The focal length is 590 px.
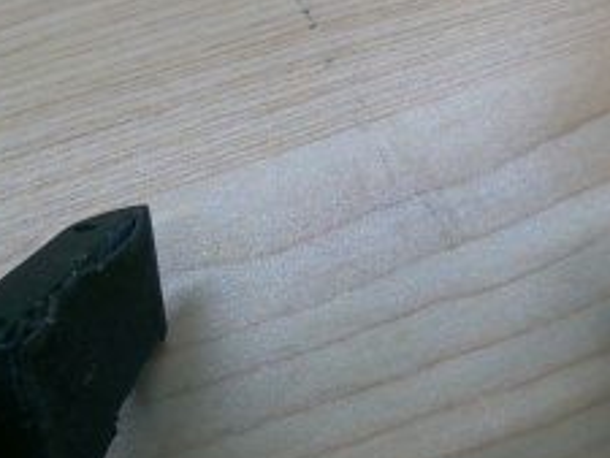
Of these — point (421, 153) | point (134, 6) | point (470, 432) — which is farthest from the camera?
point (134, 6)

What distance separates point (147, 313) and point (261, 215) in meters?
0.03

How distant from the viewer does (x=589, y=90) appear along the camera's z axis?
0.382 ft

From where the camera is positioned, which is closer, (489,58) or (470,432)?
(470,432)

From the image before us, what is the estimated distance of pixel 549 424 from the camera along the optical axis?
0.289ft

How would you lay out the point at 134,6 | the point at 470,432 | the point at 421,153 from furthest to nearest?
the point at 134,6
the point at 421,153
the point at 470,432

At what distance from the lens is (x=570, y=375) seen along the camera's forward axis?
0.299 ft

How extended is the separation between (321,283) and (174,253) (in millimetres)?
27

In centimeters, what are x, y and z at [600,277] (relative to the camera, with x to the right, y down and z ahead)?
(5.2, 0.9, 9.8)

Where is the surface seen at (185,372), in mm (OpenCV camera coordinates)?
(-19, 23, 96)

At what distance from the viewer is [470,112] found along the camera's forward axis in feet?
0.38

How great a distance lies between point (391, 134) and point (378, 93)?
0.41 inches

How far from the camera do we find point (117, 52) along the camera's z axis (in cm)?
12.8

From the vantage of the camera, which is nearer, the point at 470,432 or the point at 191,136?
the point at 470,432

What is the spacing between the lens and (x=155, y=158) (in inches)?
4.55

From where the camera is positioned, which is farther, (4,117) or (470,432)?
(4,117)

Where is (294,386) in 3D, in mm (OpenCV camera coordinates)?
(-2, 25, 94)

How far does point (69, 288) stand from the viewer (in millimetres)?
68

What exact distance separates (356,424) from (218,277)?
0.03 m

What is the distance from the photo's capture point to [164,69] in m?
0.12

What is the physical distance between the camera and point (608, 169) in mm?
108

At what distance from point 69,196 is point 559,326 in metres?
0.09

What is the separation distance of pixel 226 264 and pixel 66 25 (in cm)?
6.8
